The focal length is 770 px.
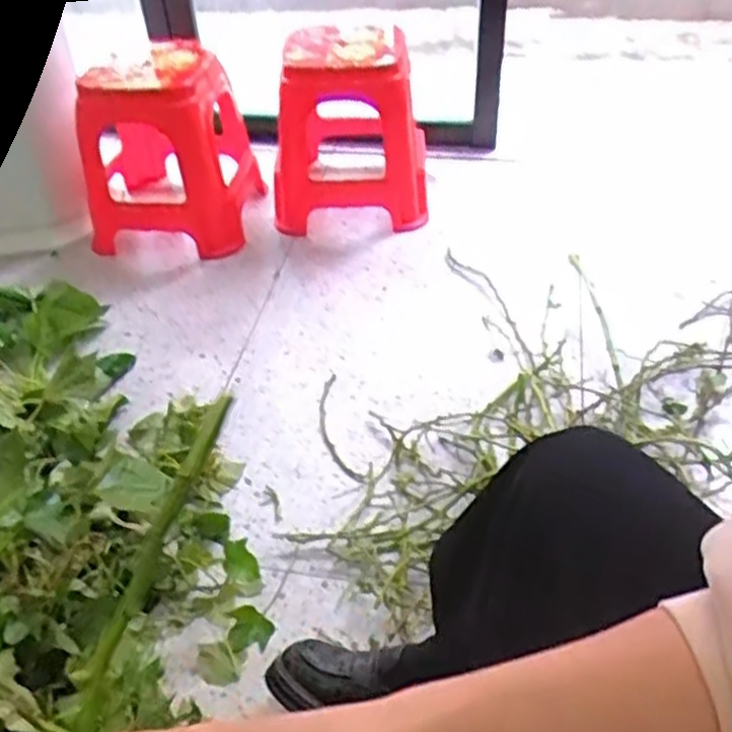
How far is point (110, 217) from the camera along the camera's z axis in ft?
5.35

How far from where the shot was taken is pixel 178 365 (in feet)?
4.52

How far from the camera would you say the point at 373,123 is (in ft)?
5.10

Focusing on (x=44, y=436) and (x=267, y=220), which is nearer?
(x=44, y=436)

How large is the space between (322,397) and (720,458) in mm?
619

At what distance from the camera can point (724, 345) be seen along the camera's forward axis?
1.35 metres

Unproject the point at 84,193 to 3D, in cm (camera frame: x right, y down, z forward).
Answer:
(-58.6, -36.0, 160.5)

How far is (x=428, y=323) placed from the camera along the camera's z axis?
4.747ft

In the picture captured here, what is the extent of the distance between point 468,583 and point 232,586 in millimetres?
420

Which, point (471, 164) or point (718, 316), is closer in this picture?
point (718, 316)

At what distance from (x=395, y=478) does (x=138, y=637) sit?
1.390ft

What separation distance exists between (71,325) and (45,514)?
0.73m

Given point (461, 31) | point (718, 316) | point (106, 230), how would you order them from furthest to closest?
1. point (461, 31)
2. point (106, 230)
3. point (718, 316)

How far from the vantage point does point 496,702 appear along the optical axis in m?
0.32

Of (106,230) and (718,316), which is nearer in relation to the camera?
(718,316)

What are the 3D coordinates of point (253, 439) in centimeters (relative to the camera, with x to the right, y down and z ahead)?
(-17.8, 11.6, 122.1)

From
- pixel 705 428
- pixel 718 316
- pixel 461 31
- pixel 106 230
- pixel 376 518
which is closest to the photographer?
pixel 376 518

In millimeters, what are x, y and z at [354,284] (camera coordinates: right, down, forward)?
(-23, -162, 1526)

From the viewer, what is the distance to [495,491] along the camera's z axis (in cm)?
66.0

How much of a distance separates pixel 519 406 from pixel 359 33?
82.1 cm

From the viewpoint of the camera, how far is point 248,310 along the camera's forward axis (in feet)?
4.92

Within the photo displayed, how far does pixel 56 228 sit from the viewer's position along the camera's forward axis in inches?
65.07

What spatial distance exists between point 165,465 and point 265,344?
0.39 meters
